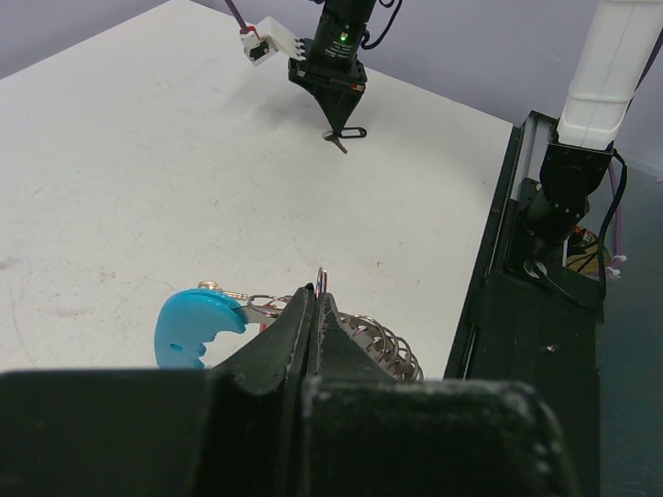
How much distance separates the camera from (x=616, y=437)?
0.392 m

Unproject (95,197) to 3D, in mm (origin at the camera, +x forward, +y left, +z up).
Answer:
(471, 272, 65)

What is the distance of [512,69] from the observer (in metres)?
0.705

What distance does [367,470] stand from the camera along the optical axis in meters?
0.029

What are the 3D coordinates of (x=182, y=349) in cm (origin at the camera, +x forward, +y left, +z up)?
(20.9, 7.5, -5.0)

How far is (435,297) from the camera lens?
46.2 cm

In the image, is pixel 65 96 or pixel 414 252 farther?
pixel 65 96

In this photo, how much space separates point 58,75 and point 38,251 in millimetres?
333

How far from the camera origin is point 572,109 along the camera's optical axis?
1.382 feet

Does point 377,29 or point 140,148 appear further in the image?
point 377,29

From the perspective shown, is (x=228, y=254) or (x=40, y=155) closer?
(x=228, y=254)

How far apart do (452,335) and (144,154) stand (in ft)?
1.441

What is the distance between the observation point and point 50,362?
0.353m

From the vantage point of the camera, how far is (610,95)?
396mm

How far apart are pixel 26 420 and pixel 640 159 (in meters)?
0.894

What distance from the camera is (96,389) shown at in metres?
0.033

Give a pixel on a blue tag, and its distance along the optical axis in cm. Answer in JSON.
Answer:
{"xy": [196, 325], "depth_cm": 18.5}

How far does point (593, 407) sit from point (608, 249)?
255 mm

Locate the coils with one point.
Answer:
(385, 341)
